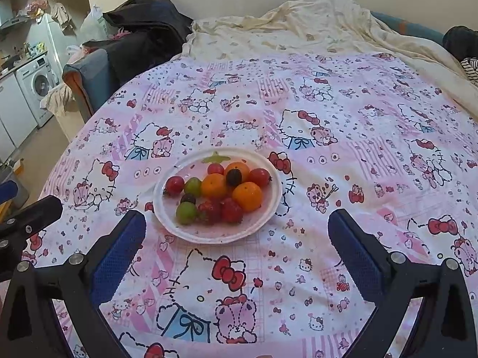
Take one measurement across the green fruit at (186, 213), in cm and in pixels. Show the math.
Actual span ~ 3.3 cm
Edges: (186, 201), (186, 224)
Span in the image = 224 - 201 = 23 px
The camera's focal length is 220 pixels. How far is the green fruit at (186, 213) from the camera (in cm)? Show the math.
Distance from the camera = focal length * actual span / span in the image = 220 * 3.3 / 23 = 31.6 cm
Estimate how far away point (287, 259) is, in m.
0.248
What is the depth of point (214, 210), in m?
0.300
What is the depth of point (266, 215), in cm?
29.2
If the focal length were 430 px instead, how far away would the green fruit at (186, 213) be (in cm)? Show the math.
Distance from the camera = focal length * actual span / span in the image = 430 * 3.3 / 23 = 61.7 cm
